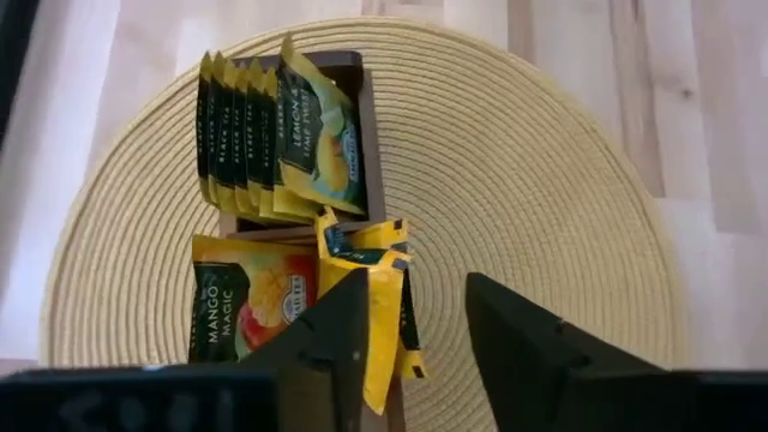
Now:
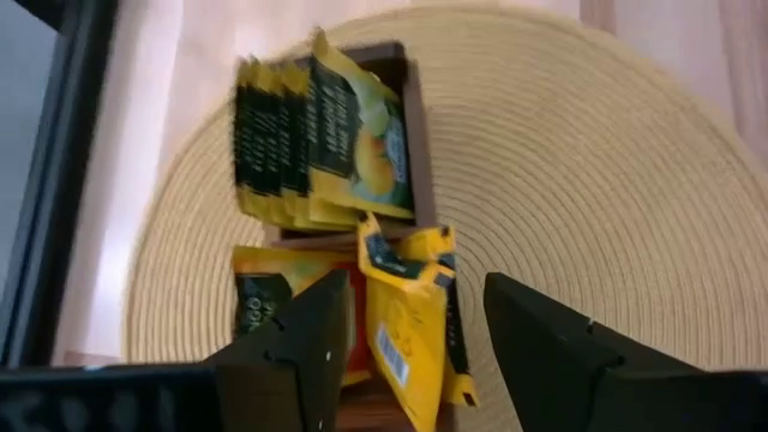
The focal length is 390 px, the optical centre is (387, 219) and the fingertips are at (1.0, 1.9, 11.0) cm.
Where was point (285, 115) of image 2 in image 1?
[248, 111]
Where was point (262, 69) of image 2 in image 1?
[227, 65]
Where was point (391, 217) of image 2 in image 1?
[345, 212]
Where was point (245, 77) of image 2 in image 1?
[209, 72]
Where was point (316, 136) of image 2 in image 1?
[283, 133]
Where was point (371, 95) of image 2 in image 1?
[330, 98]
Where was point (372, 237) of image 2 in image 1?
[330, 229]
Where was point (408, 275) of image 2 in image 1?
[367, 261]
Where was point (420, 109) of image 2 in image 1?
[372, 115]
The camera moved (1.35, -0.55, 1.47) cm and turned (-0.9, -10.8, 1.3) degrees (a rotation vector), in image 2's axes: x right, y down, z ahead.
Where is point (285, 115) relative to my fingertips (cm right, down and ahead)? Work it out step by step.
Match in image 1: (248, 111)
Lens distortion: small
Corrected for the turn = (248, 111) rotated by (0.9, 10.8, -1.3) degrees = (324, 112)
Parallax in x = 324 - 285 = 39 px
Pixels from centre = 324 - 387 = -63 px
Depth = (focal length * move right - pixels from centre * move ahead) / parallax = (390 * 1.35 - (-63) * 1.47) / 39 = (526.5 - (-92.61)) / 39 = 619.11 / 39 = 15.9 cm
Right of the camera = (x - centre x) * depth / focal length = (285 - 387) * 15.9 / 390 = -4.2 cm
Down from the camera = (y - centre y) * depth / focal length = (115 - 219) * 15.9 / 390 = -4.2 cm
Offset = (right, down, depth) - fingertips = (-4.2, -4.2, 15.9) - (1.0, 1.9, 11.0) = (-5.2, -6.1, 4.9) cm
Between the fingers? no
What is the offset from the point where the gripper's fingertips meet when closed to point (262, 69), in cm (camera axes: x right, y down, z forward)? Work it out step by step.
Match in image 1: (227, 65)
Lens distortion: small
Corrected for the turn = (227, 65) rotated by (0.9, 10.8, -1.3) degrees = (304, 70)
Parallax in x = 304 - 262 = 42 px
Pixels from centre = 304 - 387 = -83 px
Depth = (focal length * move right - pixels from centre * move ahead) / parallax = (390 * 1.35 - (-83) * 1.47) / 42 = (526.5 - (-122.01)) / 42 = 648.51 / 42 = 15.4 cm
Right of the camera = (x - centre x) * depth / focal length = (262 - 387) * 15.4 / 390 = -4.9 cm
Down from the camera = (y - centre y) * depth / focal length = (69 - 219) * 15.4 / 390 = -5.9 cm
Offset = (right, down, depth) - fingertips = (-4.9, -5.9, 15.4) - (1.0, 1.9, 11.0) = (-5.9, -7.8, 4.4) cm
Between the fingers? no
